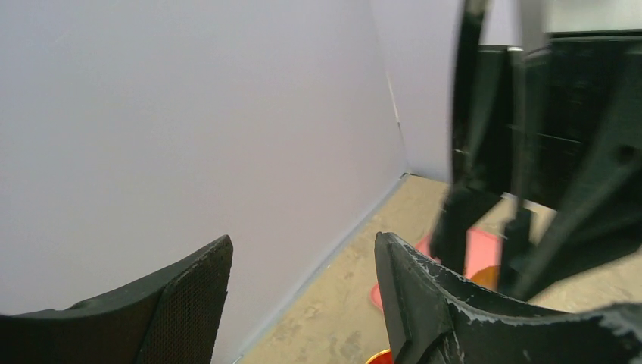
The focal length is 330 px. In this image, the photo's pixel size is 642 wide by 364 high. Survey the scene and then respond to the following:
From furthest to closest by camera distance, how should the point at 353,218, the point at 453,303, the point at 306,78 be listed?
the point at 353,218
the point at 306,78
the point at 453,303

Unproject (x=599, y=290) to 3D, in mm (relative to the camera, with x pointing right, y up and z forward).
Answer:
(510, -195, 599)

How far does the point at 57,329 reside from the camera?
48mm

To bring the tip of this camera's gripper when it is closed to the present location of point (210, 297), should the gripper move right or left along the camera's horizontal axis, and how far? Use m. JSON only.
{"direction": "left", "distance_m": 0.032}

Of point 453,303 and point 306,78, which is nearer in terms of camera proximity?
point 453,303

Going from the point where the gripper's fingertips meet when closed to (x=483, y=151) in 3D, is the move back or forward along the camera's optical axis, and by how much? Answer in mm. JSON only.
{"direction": "forward", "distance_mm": 37}

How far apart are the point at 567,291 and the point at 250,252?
64.6cm

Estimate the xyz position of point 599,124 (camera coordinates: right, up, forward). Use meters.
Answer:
(0.131, 0.029, 0.154)

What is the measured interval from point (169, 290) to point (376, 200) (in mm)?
945

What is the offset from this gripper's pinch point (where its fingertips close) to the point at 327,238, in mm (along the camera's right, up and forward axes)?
(12, -121, 744)

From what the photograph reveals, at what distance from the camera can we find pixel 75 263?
51.8 cm

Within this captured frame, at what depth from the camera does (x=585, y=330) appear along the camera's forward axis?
0.133ft

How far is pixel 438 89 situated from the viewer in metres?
0.85

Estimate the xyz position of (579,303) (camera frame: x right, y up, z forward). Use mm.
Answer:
(467, -218, 592)

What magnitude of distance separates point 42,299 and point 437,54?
3.006 ft

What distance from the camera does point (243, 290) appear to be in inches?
29.10

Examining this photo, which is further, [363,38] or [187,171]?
[363,38]

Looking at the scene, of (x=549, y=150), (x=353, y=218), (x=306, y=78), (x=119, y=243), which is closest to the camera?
(x=549, y=150)

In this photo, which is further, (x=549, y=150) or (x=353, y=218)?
(x=353, y=218)

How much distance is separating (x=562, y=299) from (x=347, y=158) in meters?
0.56

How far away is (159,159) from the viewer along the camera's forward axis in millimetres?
575

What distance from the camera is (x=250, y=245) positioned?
2.400ft

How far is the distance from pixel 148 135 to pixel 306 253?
18.53 inches

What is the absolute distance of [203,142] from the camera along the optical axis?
62.2 centimetres

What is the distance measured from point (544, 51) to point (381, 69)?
0.80 meters

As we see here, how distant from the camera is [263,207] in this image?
737mm

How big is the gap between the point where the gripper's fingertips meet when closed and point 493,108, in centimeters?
12.5
